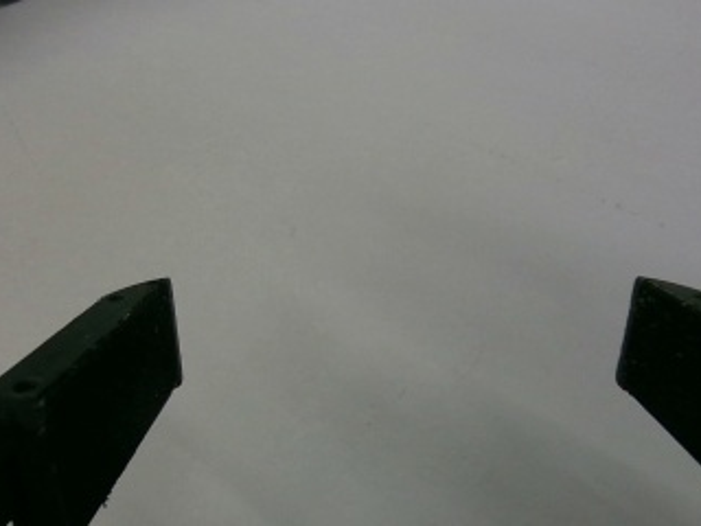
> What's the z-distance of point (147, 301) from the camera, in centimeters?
8.3 cm
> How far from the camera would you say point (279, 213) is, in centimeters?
18.0 cm
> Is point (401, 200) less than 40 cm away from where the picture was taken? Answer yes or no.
Yes
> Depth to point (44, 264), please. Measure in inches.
6.8 in
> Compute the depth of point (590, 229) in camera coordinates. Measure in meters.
0.167 m
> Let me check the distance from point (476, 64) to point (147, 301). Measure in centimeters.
20.8 cm
